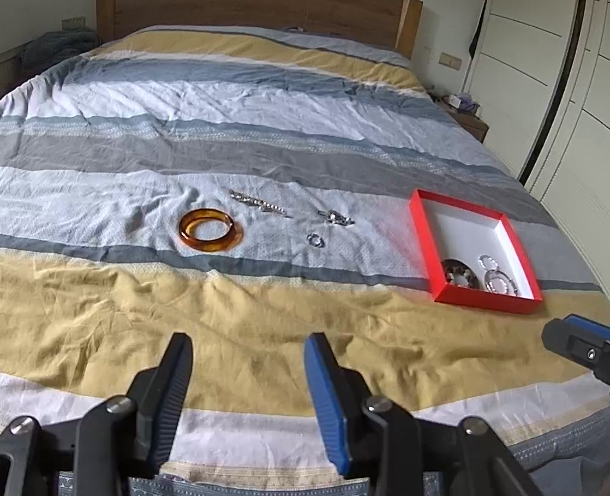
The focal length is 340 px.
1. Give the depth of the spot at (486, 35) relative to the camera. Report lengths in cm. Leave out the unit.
164
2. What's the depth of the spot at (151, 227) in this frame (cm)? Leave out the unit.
40
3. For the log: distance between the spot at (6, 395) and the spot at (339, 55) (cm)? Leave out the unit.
166
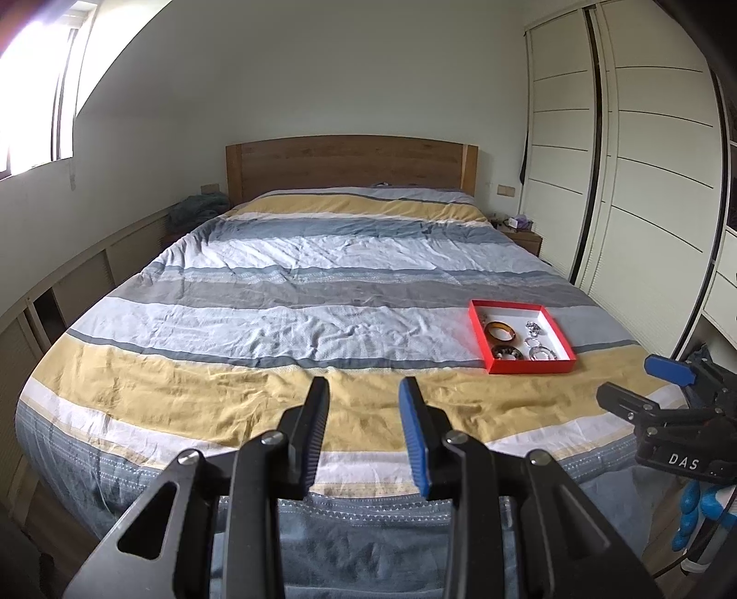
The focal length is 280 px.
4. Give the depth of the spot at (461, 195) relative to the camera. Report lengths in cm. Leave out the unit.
174
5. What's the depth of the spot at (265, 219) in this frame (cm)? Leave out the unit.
144
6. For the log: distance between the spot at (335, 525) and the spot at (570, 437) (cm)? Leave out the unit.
37
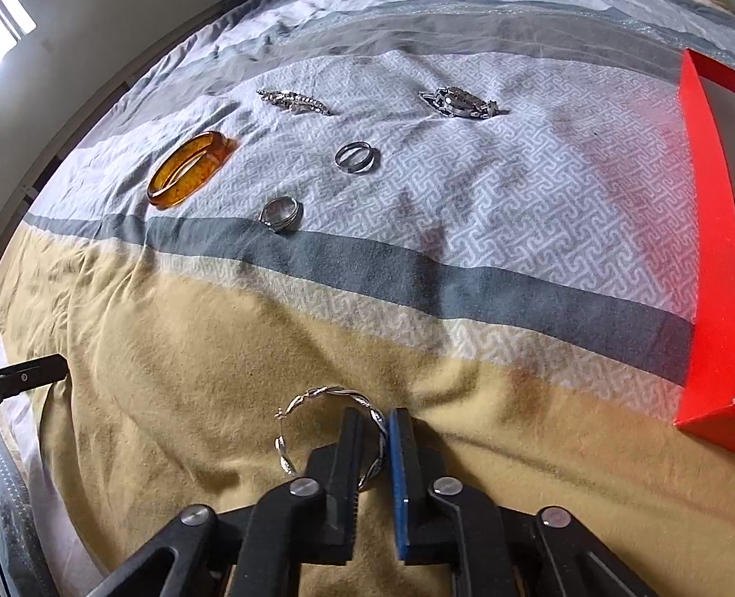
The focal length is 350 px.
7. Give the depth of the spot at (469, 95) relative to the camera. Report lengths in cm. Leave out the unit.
18
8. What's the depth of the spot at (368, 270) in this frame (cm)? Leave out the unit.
14
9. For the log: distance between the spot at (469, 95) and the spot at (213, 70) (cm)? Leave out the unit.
46
